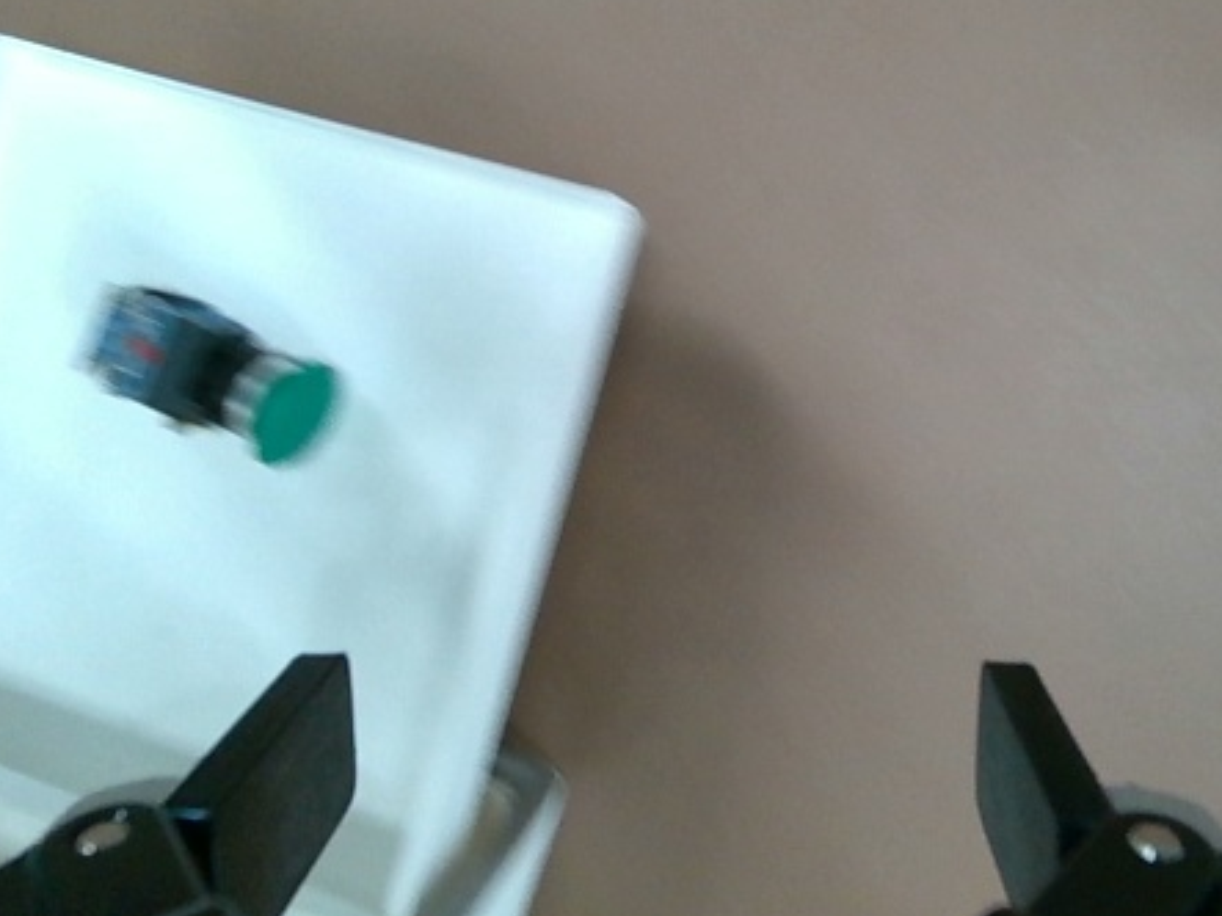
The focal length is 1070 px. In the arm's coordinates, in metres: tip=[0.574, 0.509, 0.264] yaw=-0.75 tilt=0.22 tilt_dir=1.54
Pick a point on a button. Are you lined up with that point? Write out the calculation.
Button: pixel (211, 376)
Going straight down, the gripper lands at: (810, 479)
Offset right in the image ≈ -0.192 m
Offset up in the image ≈ 0.045 m
Image right, in the arm's axes = (cos(yaw), sin(yaw)) = (cos(-0.75), sin(-0.75)) = (0.732, -0.682)
Image up, in the arm's axes = (-sin(yaw), cos(yaw)) = (0.682, 0.732)
Move = offset right × image right + offset up × image up = -0.192 × (0.732, -0.682) + 0.045 × (0.682, 0.732) = (-0.110, 0.164) m
Target = tip + move = (0.574, 0.509) + (-0.110, 0.164) = (0.464, 0.673) m
Length of the move = √((-0.110)² + 0.164²) = 0.197 m
Lined up (within 0.02 m)? 0.197 ≥ 0.02, so no
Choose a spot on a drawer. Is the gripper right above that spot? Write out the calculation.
Drawer: pixel (53, 600)
Going straight down, the gripper lands at: (810, 479)
Offset right in the image ≈ -0.277 m
Offset up in the image ≈ -0.038 m
Image right, in the arm's axes = (cos(yaw), sin(yaw)) = (cos(-0.75), sin(-0.75)) = (0.732, -0.682)
Image up, in the arm's axes = (-sin(yaw), cos(yaw)) = (0.682, 0.732)
Move = offset right × image right + offset up × image up = -0.277 × (0.732, -0.682) + (-0.038) × (0.682, 0.732) = (-0.229, 0.161) m
Target = tip + move = (0.574, 0.509) + (-0.229, 0.161) = (0.345, 0.670) m
Length of the move = √((-0.229)² + 0.161²) = 0.280 m
Lined up (within 0.02 m)? 0.280 ≥ 0.02, so no
